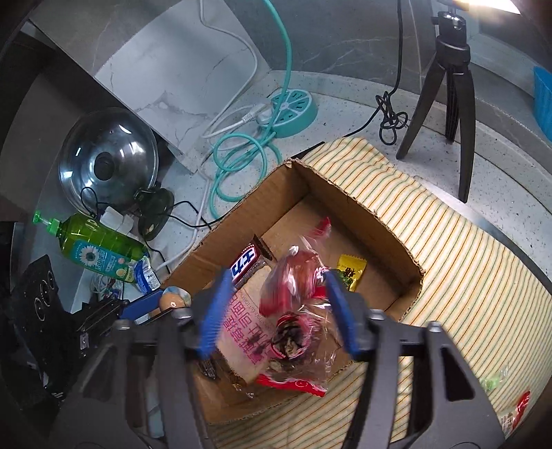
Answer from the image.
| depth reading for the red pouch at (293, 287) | 0.146 meters. |
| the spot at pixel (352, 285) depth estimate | 0.176 meters. |
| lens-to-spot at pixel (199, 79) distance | 0.344 meters. |
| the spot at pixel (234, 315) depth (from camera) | 0.178 meters. |
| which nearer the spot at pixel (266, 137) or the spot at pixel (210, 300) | The spot at pixel (210, 300). |
